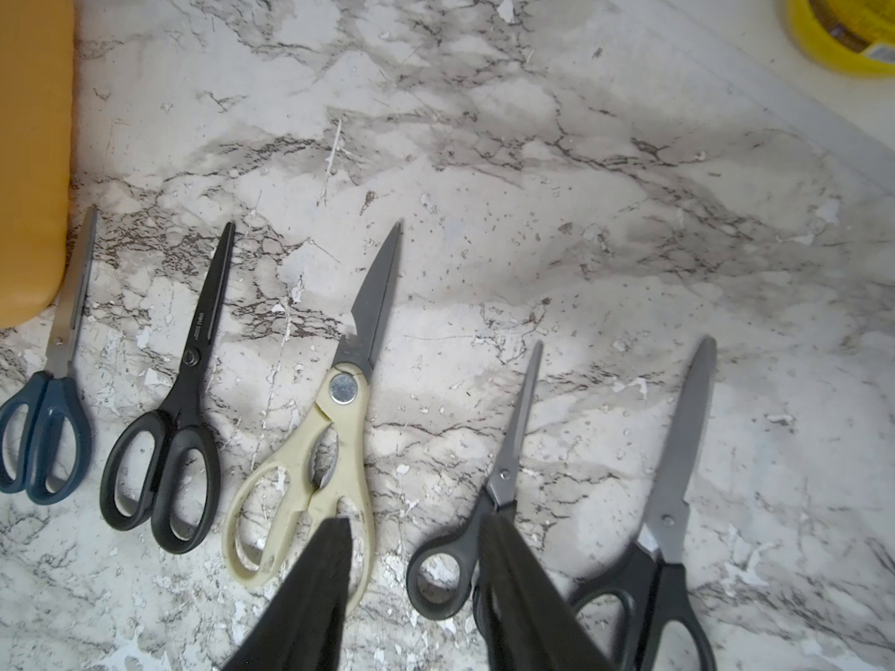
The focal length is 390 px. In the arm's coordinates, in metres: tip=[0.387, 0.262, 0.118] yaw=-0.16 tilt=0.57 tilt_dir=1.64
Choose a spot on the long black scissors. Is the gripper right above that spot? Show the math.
Long black scissors: pixel (645, 580)
Where the gripper would land: (435, 445)
Offset right in the image: about 0.096 m
Offset up in the image: about -0.051 m
Image right, in the arm's axes = (cos(yaw), sin(yaw)) = (cos(-0.16), sin(-0.16)) = (0.987, -0.159)
Image up, in the arm's axes = (-sin(yaw), cos(yaw)) = (0.159, 0.987)
Move = offset right * image right + offset up * image up = 0.096 * (0.987, -0.159) + (-0.051) * (0.159, 0.987) = (0.087, -0.066) m
Goal = tip + move = (0.387, 0.262) + (0.087, -0.066) = (0.474, 0.196) m
Length of the move = sqrt(0.087^2 + (-0.066)^2) = 0.109 m
Lined up (within 0.02 m)? 0.109 >= 0.02, so no
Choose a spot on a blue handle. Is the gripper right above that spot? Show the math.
Blue handle: pixel (29, 398)
Where the gripper would land: (435, 445)
Offset right in the image: about -0.244 m
Offset up in the image: about 0.018 m
Image right, in the arm's axes = (cos(yaw), sin(yaw)) = (cos(-0.16), sin(-0.16)) = (0.987, -0.159)
Image up, in the arm's axes = (-sin(yaw), cos(yaw)) = (0.159, 0.987)
Move = offset right * image right + offset up * image up = -0.244 * (0.987, -0.159) + 0.018 * (0.159, 0.987) = (-0.238, 0.057) m
Goal = tip + move = (0.387, 0.262) + (-0.238, 0.057) = (0.149, 0.319) m
Length of the move = sqrt((-0.238)^2 + 0.057^2) = 0.245 m
Lined up (within 0.02 m)? 0.245 >= 0.02, so no
